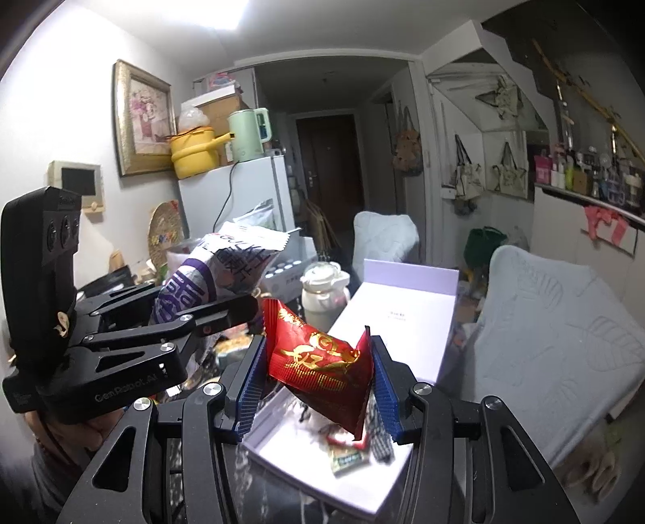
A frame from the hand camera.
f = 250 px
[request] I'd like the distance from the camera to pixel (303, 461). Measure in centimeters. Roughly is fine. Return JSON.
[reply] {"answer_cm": 29}
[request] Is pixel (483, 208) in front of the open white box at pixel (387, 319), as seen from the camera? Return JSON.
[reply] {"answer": false}
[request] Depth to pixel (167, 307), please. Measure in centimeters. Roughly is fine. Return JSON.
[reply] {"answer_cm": 13}
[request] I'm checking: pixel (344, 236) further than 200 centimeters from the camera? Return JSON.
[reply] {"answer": true}
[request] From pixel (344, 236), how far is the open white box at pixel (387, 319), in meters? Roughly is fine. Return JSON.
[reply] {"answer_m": 3.15}
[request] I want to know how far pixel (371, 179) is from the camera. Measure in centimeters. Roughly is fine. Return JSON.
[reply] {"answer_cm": 351}
